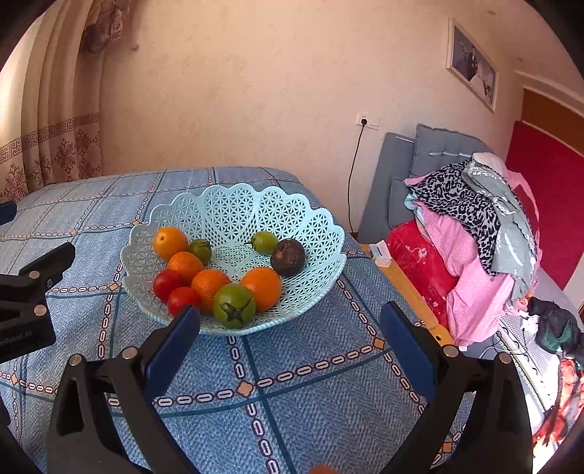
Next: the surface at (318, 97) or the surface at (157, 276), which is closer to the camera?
surface at (157, 276)
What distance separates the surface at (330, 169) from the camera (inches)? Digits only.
52.9
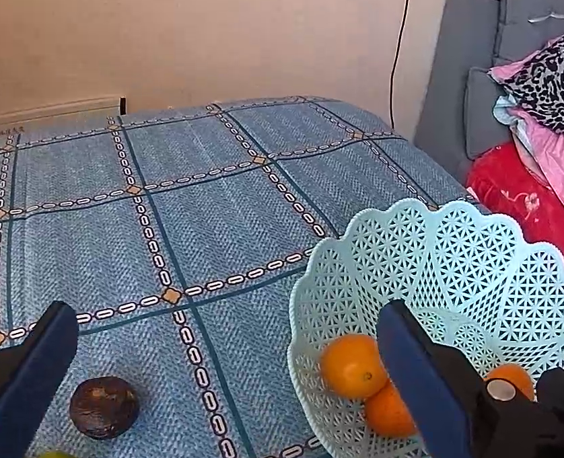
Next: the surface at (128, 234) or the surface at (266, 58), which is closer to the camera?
surface at (128, 234)
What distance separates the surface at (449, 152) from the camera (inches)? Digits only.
58.8
